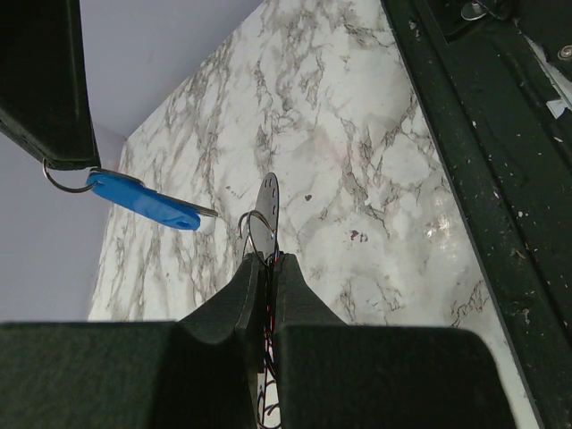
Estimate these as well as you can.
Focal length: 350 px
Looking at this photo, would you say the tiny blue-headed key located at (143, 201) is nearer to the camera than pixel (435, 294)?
Yes

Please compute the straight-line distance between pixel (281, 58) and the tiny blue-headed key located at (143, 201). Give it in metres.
Close to 0.461 m.

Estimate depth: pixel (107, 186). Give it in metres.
Roughly 0.127 m from the viewpoint.

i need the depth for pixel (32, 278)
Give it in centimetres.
Approximately 65.8 cm.

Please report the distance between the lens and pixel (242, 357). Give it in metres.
It's 0.066 m away.

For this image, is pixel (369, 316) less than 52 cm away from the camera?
Yes

